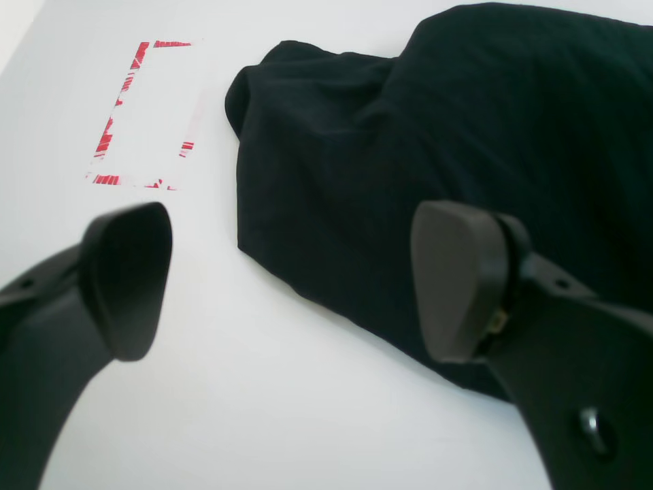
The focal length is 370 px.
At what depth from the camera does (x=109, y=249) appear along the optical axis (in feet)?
0.25

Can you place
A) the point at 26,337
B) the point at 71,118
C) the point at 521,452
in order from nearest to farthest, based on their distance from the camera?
1. the point at 26,337
2. the point at 521,452
3. the point at 71,118

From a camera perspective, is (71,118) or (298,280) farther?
(71,118)

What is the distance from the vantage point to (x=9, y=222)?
10.88 inches

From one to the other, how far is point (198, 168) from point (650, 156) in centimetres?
27.9

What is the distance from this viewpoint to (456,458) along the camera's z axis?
0.18 m

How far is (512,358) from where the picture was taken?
0.08m

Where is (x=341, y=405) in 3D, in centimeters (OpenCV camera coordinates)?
(0.8, 8.6, 19.8)

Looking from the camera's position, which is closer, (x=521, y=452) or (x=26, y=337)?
(x=26, y=337)

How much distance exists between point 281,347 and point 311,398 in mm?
33

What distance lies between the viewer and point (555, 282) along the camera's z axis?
73mm

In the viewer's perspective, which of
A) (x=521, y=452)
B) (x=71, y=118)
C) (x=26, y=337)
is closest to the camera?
(x=26, y=337)

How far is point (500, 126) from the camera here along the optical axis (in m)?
0.22

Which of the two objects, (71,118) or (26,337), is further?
(71,118)

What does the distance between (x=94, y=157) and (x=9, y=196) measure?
0.252ft

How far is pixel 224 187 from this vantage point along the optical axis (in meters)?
0.27

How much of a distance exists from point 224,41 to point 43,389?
0.35 meters

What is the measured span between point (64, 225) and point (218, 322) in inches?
6.10

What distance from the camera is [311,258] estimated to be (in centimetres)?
22.7

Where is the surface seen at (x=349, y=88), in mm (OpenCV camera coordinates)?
(16, -112, 268)

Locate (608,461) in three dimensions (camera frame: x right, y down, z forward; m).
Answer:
(0.043, 0.033, 0.059)

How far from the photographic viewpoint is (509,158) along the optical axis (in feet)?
0.70

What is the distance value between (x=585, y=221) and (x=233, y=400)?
0.21m
